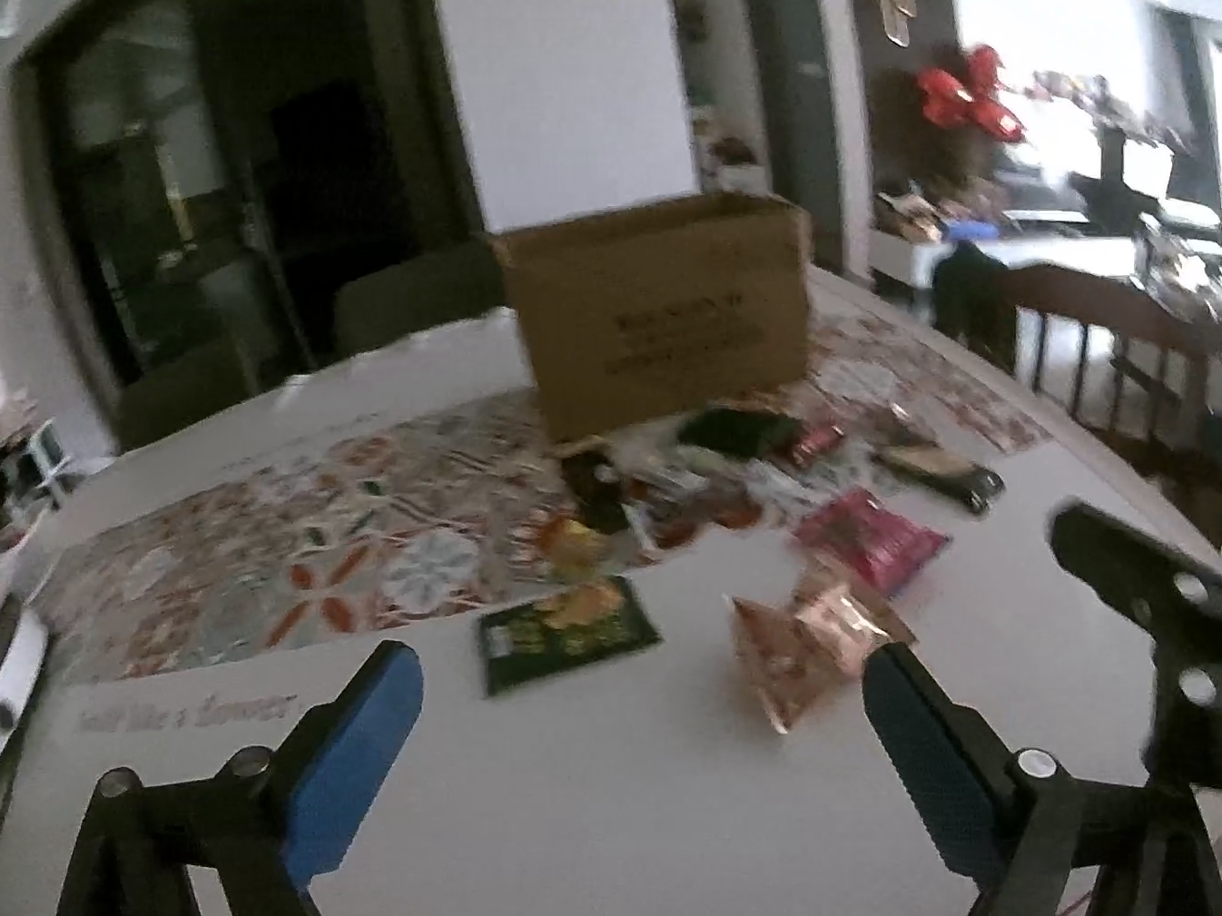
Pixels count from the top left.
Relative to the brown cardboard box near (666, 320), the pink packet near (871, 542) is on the right in the image.
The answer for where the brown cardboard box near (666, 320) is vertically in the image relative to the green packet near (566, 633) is up.
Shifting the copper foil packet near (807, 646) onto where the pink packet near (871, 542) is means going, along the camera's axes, 5 cm to the right, 4 cm up and 5 cm forward.
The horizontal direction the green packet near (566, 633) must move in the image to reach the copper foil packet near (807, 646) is right.
